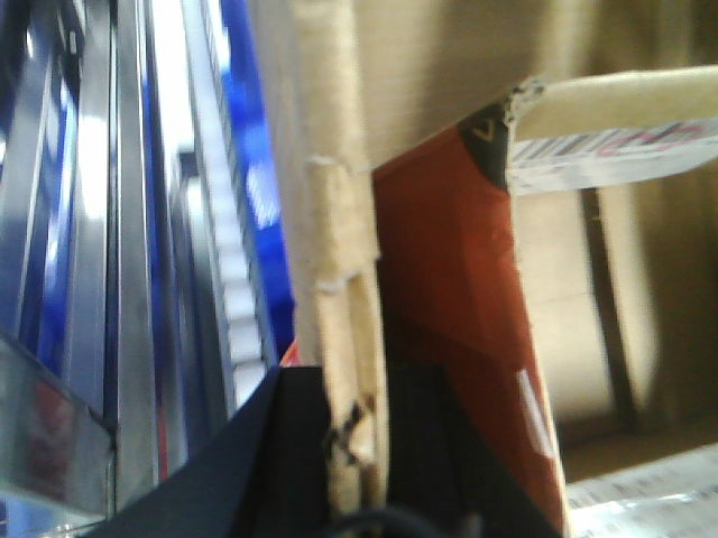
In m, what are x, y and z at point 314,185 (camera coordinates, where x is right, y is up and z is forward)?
(-0.004, 0.007, 0.069)

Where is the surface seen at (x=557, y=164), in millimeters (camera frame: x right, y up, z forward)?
(67, 25, 176)

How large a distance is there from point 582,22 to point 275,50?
0.891ft

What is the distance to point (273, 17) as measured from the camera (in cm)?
7.9

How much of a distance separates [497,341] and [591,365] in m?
0.191

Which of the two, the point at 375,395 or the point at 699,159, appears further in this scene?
the point at 699,159

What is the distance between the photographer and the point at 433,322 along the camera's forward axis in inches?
6.00

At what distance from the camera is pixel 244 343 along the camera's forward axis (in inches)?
16.13

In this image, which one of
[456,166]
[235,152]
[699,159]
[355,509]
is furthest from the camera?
[235,152]

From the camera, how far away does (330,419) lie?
78mm

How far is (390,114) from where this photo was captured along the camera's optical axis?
0.287 meters

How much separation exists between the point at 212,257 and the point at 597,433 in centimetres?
28.9

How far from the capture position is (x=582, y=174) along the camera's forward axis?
0.210m

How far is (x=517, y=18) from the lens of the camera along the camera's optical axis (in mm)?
291

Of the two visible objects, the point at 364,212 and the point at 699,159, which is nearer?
the point at 364,212

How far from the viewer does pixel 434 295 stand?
0.148m

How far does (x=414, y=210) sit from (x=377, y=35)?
17.2cm

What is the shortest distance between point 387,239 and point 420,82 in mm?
145

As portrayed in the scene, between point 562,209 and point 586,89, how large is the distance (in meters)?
0.184

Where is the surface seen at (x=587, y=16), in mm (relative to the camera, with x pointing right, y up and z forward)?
(128, 121, 295)

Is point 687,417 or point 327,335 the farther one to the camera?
point 687,417

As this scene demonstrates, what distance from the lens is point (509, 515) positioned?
2.70 inches

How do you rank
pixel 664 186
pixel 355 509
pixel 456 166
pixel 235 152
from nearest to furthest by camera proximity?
pixel 355 509, pixel 456 166, pixel 664 186, pixel 235 152
